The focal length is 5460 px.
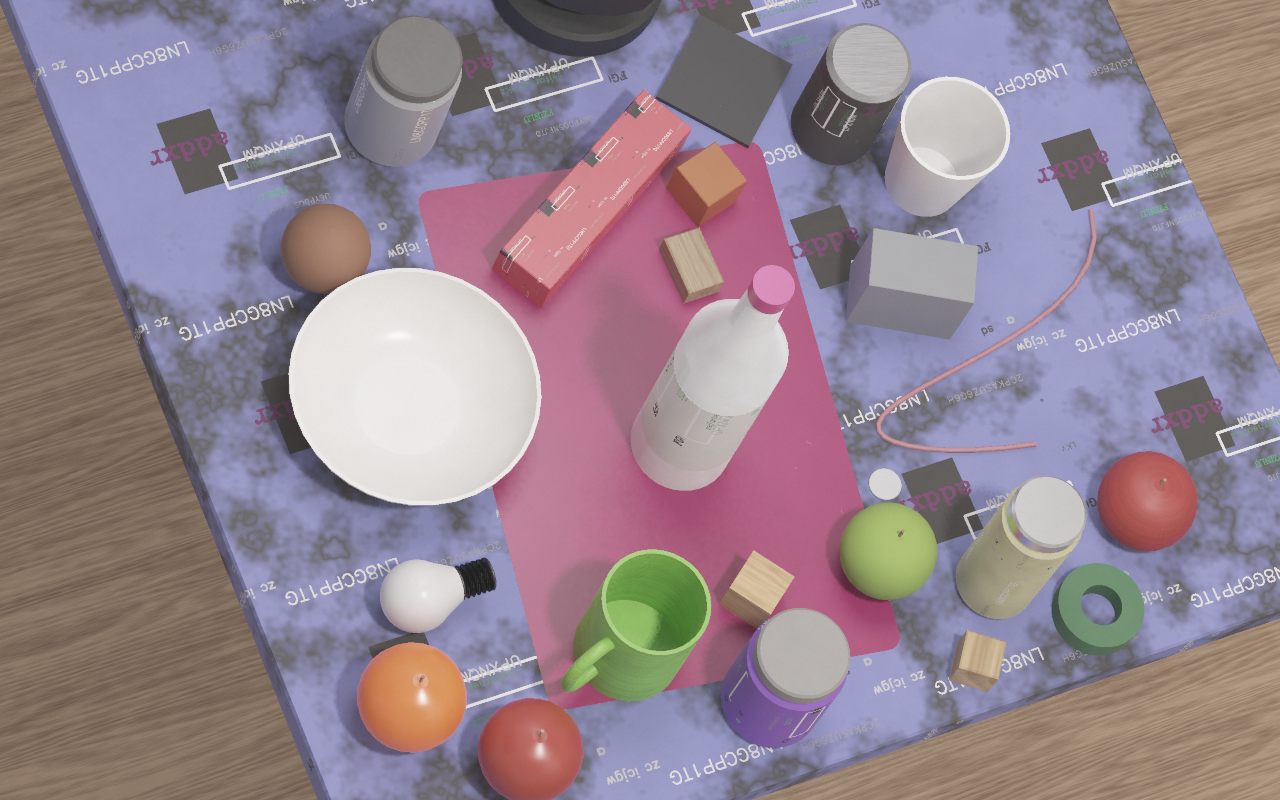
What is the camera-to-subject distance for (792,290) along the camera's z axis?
12.437 ft

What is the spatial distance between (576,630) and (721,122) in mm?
434

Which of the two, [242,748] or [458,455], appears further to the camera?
[242,748]

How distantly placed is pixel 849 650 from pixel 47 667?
3.921 feet

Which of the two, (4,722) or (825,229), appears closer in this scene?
(825,229)

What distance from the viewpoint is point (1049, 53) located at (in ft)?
13.952

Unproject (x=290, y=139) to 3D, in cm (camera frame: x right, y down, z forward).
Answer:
(-26.1, -19.5, 408.8)

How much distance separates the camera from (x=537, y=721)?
3.882 m

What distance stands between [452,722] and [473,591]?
0.113 metres

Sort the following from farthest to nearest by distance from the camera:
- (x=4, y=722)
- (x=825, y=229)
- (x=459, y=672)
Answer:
(x=4, y=722) > (x=825, y=229) > (x=459, y=672)

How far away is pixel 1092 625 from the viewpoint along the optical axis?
13.307 feet

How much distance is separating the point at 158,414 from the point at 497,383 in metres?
1.029

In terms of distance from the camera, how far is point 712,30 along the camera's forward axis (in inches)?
165.02

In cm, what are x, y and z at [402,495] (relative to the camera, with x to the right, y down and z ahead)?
(-17.3, 6.9, 397.3)

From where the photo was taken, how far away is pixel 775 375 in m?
3.883

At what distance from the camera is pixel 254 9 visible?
162.30 inches

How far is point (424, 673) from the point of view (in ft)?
12.710
